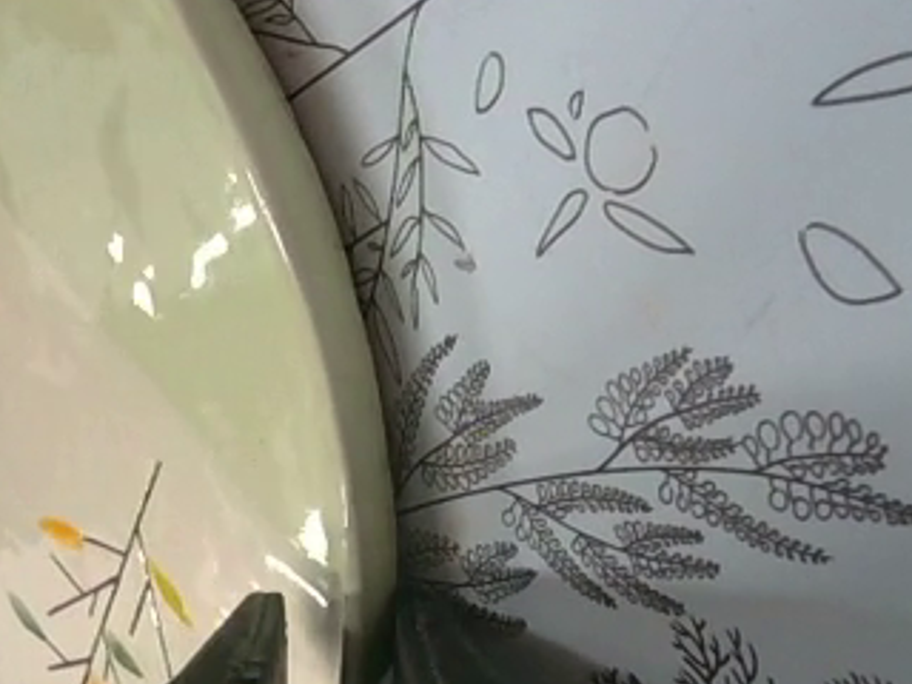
Prompt: Along the approach direction, how far must the gripper still advance to reach the beige bird-and-branch plate at (x=49, y=275)? Answer in inches.
Response: roughly 2.5 inches

Prompt: sideways move needed to align with the beige bird-and-branch plate at (x=49, y=275)? Answer in inches.
Response: left 1.9 inches

